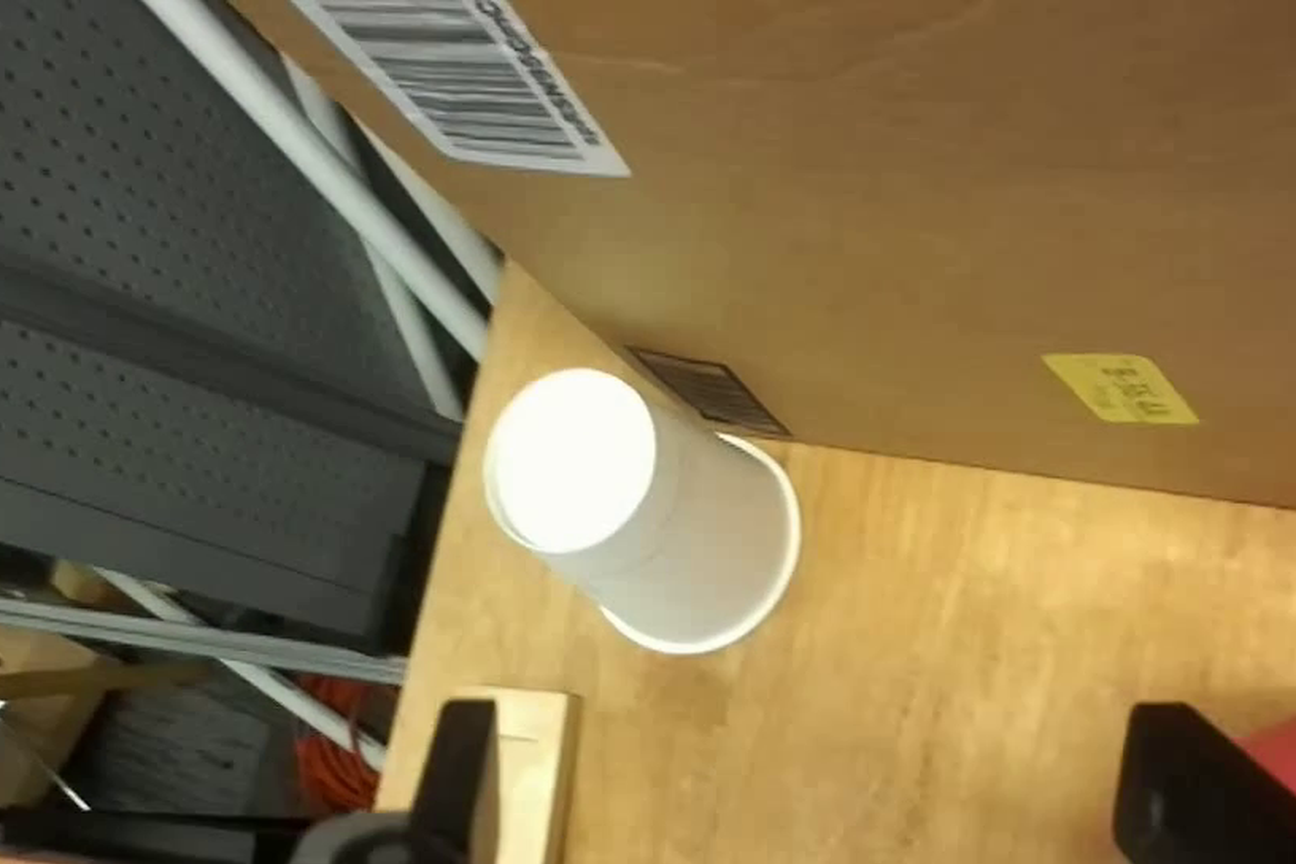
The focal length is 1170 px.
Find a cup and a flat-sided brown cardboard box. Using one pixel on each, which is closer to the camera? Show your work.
Cup: at (642, 497), depth: about 34.7 cm
Flat-sided brown cardboard box: at (1263, 192), depth: about 19.2 cm
Compare the depths: 19.2 < 34.7
Closer to the camera: flat-sided brown cardboard box
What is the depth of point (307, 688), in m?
1.600
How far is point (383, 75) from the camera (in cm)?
24.1
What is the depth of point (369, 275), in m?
1.236
